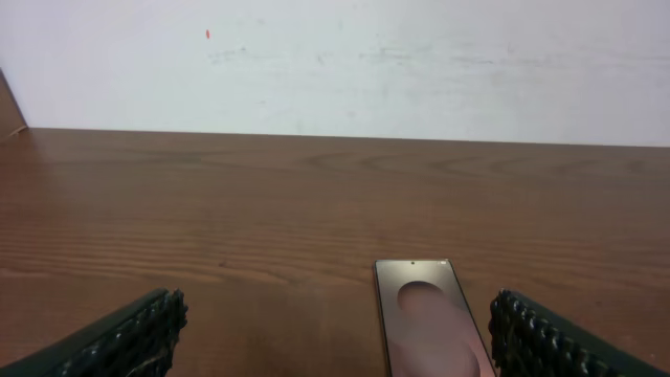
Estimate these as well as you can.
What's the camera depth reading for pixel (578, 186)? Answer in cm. 49.8 centimetres
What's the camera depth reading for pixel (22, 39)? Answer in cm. 53.6 centimetres
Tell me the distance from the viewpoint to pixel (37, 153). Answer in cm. 52.9 centimetres
